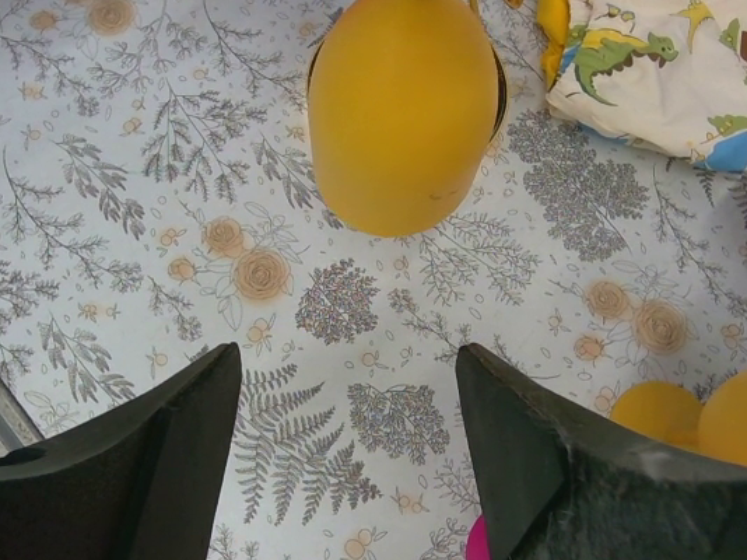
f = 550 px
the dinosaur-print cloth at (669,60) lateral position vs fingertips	right 0.22 m
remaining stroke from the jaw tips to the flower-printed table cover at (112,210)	0.22 m
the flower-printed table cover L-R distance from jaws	left 0.18 m
